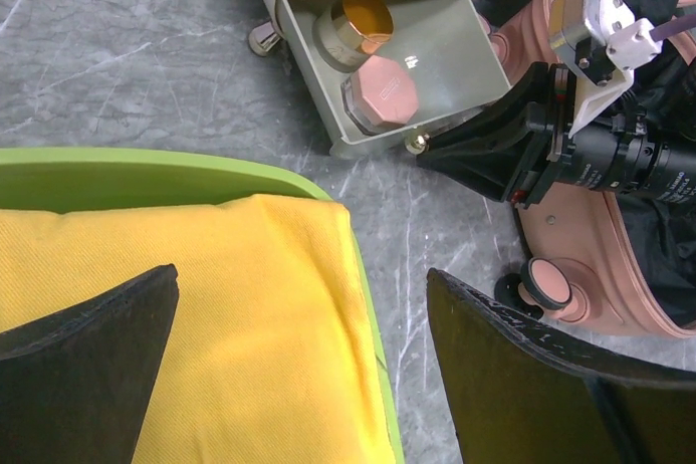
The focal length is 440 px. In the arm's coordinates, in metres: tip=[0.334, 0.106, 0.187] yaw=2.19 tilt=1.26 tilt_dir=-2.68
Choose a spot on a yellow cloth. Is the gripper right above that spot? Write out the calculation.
Yellow cloth: at (266, 394)
Going straight down, the gripper lands at: (222, 310)
Error right in the picture: about 0.027 m
Error up in the picture: about -0.041 m
Picture right, in the arm's axes = (cos(yaw), sin(yaw)) = (cos(2.19), sin(2.19)) = (-0.580, 0.814)
Picture up, in the arm's axes = (-sin(yaw), cos(yaw)) = (-0.814, -0.580)
Move = error right * picture right + error up * picture up = 0.027 * (-0.580, 0.814) + (-0.041) * (-0.814, -0.580) = (0.018, 0.046) m
New position = tip + move = (0.334, 0.106) + (0.018, 0.046) = (0.352, 0.152) m
Length of the move = sqrt(0.018^2 + 0.046^2) = 0.049 m
Lined up (within 0.02 m)? 0.049 >= 0.02, so no
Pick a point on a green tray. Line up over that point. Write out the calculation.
Green tray: at (59, 180)
Going straight down, the gripper lands at: (222, 310)
Error right in the picture: about -0.088 m
Error up in the picture: about 0.059 m
Picture right, in the arm's axes = (cos(yaw), sin(yaw)) = (cos(2.19), sin(2.19)) = (-0.580, 0.814)
Picture up, in the arm's axes = (-sin(yaw), cos(yaw)) = (-0.814, -0.580)
Move = error right * picture right + error up * picture up = -0.088 * (-0.580, 0.814) + 0.059 * (-0.814, -0.580) = (0.003, -0.106) m
New position = tip + move = (0.334, 0.106) + (0.003, -0.106) = (0.337, 0.000) m
Length of the move = sqrt(0.003^2 + (-0.106)^2) = 0.106 m
Lined up to begin with (within 0.02 m)? 0.106 >= 0.02, so no
